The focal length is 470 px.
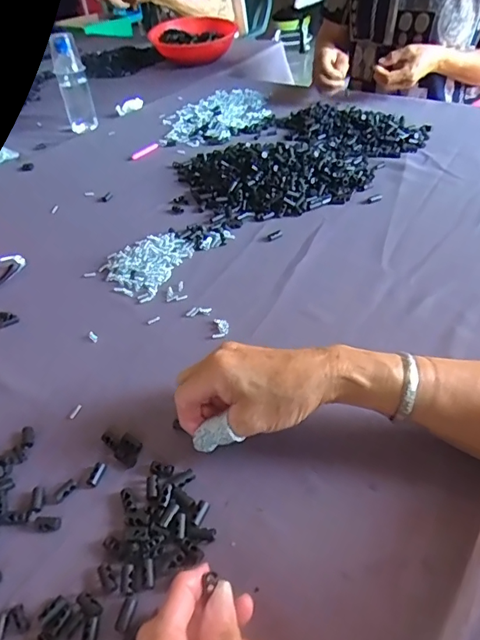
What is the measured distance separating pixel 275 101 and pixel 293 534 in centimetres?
90.4

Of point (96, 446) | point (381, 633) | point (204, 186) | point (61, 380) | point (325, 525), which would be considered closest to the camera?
point (381, 633)

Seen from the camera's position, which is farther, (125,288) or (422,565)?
(125,288)

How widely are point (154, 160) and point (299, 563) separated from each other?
2.312 feet

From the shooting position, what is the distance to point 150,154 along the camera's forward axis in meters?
0.843

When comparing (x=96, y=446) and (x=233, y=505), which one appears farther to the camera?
(x=96, y=446)

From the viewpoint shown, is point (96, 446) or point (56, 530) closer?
point (56, 530)

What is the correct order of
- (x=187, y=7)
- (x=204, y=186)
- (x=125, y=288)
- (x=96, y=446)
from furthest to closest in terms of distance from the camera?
(x=187, y=7) > (x=204, y=186) > (x=125, y=288) > (x=96, y=446)

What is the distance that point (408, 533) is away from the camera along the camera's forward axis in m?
0.324

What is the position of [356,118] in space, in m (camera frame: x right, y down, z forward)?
(0.205, -0.356, 0.824)

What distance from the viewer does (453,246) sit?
54.8cm

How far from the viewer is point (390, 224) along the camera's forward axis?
2.020 feet

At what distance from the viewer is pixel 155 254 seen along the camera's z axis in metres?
0.593

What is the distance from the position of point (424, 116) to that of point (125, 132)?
22.64 inches

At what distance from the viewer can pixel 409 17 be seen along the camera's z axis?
3.000 feet

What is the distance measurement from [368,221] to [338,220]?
4.0 cm

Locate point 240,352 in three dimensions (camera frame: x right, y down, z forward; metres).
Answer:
(0.000, 0.025, 0.349)

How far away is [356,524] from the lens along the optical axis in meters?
0.331

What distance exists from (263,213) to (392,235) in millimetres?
176

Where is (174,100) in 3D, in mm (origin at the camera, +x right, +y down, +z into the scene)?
(-148, -496, 1055)

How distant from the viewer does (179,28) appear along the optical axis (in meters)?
1.322

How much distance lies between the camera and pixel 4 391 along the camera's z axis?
0.466 metres

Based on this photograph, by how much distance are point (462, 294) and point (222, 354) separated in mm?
291
